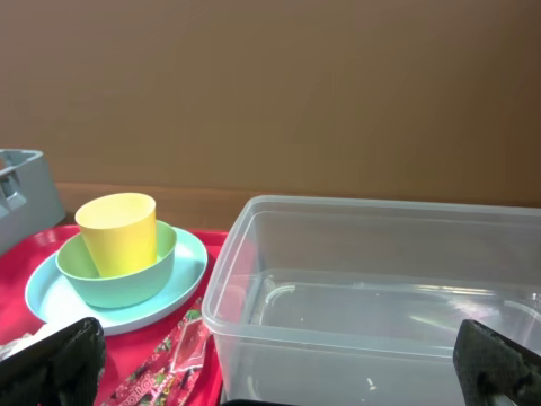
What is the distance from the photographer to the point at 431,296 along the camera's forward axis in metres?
0.370

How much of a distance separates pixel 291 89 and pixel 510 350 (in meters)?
0.518

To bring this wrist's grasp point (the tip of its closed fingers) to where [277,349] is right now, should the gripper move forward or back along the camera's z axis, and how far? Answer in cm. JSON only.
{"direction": "forward", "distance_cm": 12.1}

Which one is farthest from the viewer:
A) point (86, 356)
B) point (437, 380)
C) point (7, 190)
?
point (7, 190)

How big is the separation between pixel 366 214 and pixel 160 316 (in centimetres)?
21.4

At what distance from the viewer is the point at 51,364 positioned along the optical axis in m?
0.074

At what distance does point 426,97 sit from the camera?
52.8 centimetres

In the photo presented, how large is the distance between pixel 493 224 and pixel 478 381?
12.00 inches

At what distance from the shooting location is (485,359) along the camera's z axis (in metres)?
0.081

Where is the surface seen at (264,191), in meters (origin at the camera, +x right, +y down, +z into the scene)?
(-0.010, -0.020, 0.630)

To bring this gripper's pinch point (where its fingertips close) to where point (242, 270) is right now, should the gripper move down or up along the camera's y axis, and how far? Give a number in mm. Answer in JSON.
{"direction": "down", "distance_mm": 23}

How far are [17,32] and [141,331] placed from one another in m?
0.526

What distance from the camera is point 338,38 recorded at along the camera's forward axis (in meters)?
0.510

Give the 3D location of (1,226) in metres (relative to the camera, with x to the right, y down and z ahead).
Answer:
(-0.313, 0.027, 0.430)

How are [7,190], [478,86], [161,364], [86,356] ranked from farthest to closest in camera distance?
1. [478,86]
2. [7,190]
3. [161,364]
4. [86,356]

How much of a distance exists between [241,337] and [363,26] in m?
0.455

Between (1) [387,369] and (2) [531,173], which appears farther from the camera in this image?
(2) [531,173]

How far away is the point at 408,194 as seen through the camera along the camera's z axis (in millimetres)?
598

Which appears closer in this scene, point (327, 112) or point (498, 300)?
point (498, 300)

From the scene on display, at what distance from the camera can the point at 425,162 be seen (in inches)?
22.49

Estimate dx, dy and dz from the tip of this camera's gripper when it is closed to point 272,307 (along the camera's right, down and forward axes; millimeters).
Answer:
(0, 68, 267)

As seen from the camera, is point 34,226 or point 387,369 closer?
point 387,369

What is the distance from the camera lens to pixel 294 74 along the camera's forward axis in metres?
0.539

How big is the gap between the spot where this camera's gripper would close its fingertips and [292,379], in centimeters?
16.2

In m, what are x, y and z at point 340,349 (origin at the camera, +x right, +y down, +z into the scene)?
(0.040, 0.082, 0.205)

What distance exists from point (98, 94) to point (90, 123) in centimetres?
5.4

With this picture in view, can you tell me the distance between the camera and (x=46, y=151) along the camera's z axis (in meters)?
0.654
